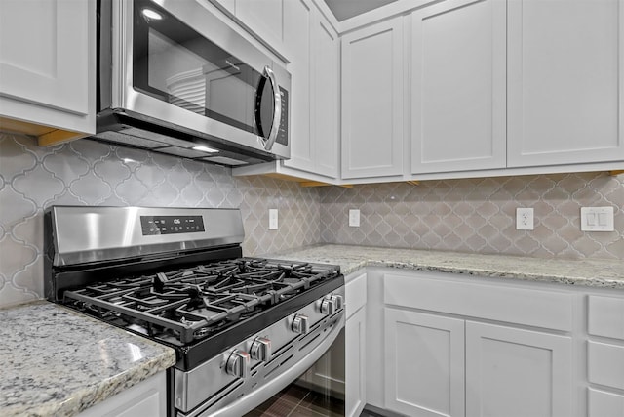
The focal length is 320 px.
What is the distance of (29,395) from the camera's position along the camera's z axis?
1.50 feet

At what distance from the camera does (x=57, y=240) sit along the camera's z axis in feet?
3.07

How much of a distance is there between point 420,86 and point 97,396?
1914 millimetres

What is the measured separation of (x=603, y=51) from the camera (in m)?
1.44

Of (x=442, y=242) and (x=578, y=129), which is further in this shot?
(x=442, y=242)

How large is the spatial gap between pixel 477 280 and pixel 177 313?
1235 millimetres

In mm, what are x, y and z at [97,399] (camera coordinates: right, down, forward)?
(-325, 289, 487)

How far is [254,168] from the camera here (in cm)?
158

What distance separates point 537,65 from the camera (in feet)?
5.09

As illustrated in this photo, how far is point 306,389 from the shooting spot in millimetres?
1027

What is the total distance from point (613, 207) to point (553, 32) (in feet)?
3.02

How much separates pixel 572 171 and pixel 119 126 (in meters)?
1.86

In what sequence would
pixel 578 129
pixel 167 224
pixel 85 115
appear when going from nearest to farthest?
1. pixel 85 115
2. pixel 167 224
3. pixel 578 129

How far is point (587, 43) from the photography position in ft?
4.81

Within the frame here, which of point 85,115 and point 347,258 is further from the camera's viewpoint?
point 347,258

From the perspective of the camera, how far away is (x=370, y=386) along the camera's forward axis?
1658mm

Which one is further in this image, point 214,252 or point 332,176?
point 332,176

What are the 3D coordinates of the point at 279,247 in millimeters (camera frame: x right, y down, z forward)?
(-201, 240, 1984)

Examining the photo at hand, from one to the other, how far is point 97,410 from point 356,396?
130 cm

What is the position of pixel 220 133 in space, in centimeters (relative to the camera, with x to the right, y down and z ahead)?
(-31, -26, 110)

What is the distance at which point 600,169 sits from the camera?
146 cm

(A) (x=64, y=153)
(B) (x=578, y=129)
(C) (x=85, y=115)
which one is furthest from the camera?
(B) (x=578, y=129)

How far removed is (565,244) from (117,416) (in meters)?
2.07
